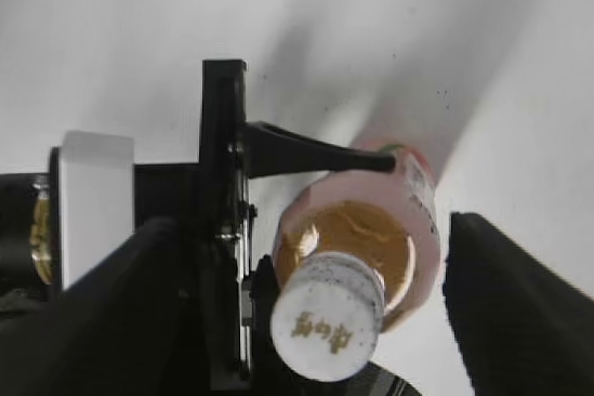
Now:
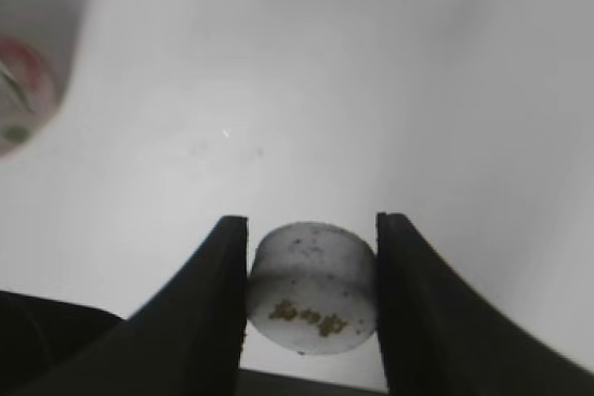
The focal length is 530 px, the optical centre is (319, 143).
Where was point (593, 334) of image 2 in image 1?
out of view
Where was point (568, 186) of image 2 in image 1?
out of view
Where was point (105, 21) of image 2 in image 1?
[446, 146]
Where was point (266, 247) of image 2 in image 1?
moved
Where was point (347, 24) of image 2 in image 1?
out of view
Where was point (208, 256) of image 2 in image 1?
on the gripper
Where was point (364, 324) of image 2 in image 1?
moved
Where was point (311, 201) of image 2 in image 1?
out of view
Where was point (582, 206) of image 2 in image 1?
out of view
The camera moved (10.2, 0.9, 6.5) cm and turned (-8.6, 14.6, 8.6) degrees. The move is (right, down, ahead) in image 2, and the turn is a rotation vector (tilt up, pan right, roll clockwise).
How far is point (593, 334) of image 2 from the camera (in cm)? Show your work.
In image 1: out of view, so can't triangulate
Depth ≈ 33.6 cm
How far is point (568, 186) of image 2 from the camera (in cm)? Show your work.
In image 1: out of view, so can't triangulate
Depth ≈ 31.1 cm
